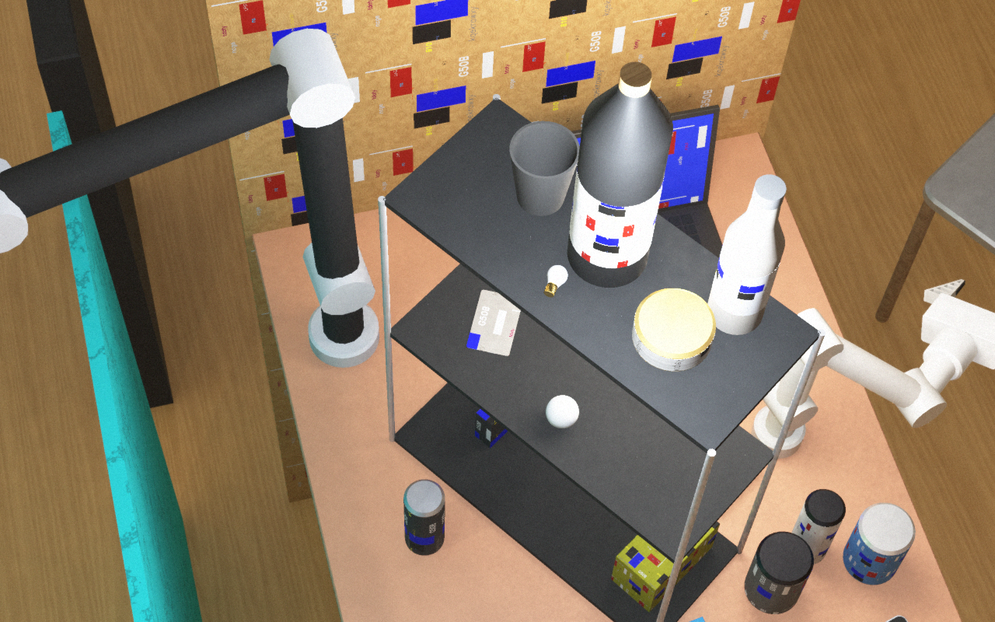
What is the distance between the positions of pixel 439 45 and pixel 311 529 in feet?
4.373

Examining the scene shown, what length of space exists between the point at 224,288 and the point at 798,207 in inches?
48.54

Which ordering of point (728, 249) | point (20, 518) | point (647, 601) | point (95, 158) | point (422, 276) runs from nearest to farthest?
point (728, 249)
point (95, 158)
point (647, 601)
point (422, 276)
point (20, 518)

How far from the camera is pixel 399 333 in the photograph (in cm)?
220.7

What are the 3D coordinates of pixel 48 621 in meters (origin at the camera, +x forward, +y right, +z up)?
(3.307, -0.832, -0.576)

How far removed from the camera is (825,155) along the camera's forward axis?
12.806 ft

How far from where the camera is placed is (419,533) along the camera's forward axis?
7.593 feet

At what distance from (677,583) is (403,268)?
0.616m

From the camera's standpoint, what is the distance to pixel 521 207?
1956 mm

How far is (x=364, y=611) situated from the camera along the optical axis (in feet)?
7.669

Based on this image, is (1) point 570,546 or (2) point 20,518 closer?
(1) point 570,546

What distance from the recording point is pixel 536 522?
7.873ft

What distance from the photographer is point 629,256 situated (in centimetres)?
185.9

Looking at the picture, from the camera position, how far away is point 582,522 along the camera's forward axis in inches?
94.58

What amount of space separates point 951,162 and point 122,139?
1861mm

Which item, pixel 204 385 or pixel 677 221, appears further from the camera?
pixel 204 385

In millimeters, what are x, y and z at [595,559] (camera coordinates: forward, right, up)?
(2376, 131, -331)
